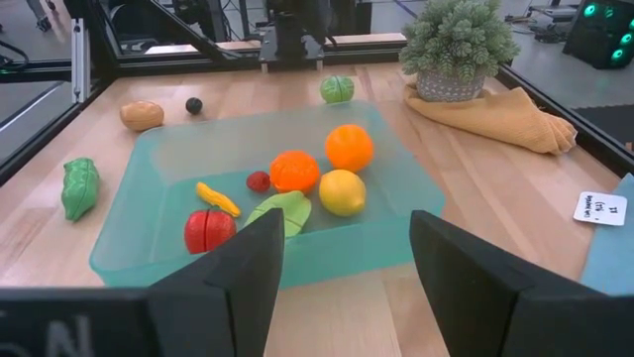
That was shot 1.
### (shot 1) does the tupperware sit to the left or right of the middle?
left

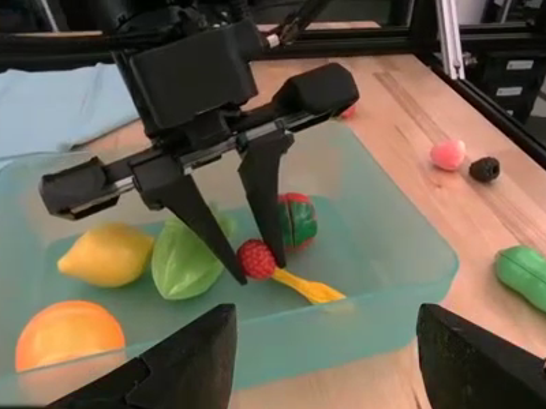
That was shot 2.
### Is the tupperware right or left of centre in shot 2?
right

